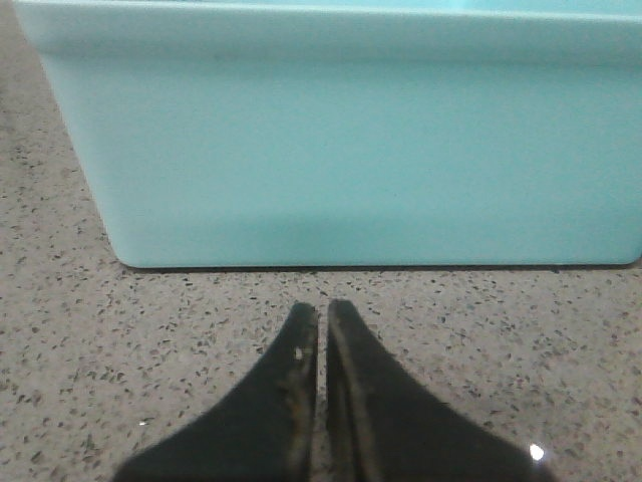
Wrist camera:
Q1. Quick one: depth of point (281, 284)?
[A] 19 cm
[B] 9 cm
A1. [A] 19 cm

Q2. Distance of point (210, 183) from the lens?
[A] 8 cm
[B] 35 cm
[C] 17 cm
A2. [C] 17 cm

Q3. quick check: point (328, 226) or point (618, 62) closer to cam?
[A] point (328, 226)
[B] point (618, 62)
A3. [B] point (618, 62)

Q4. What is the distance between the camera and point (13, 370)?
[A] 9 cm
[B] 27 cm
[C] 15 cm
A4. [C] 15 cm

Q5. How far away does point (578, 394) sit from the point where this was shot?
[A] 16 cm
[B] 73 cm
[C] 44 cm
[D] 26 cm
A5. [A] 16 cm

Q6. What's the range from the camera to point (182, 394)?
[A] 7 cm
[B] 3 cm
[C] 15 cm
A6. [C] 15 cm

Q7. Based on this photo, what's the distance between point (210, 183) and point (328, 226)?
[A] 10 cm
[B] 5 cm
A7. [B] 5 cm

